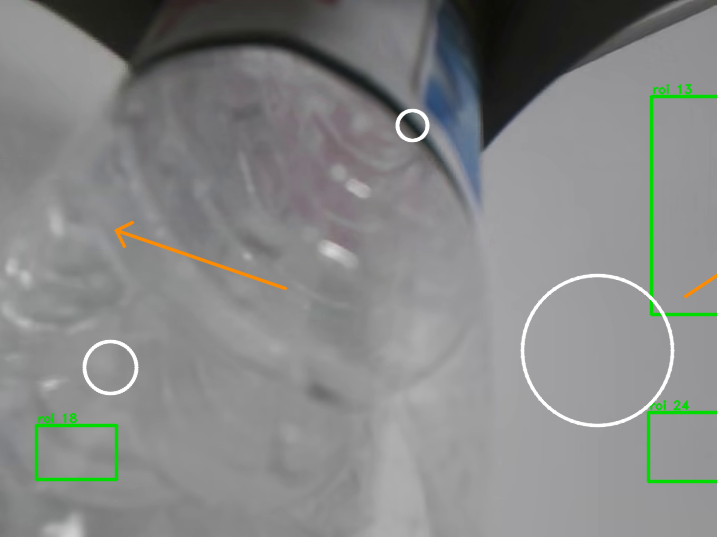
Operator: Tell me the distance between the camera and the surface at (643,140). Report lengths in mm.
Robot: 280
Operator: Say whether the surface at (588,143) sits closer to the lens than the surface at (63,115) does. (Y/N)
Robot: N
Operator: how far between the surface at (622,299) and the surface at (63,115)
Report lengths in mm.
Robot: 268
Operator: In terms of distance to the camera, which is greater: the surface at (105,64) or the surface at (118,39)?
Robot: surface at (105,64)
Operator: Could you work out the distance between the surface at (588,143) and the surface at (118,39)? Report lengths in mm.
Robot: 270
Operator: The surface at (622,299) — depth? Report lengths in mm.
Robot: 285
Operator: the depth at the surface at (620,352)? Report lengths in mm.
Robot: 285
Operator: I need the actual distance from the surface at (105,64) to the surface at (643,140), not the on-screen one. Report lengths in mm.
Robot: 255
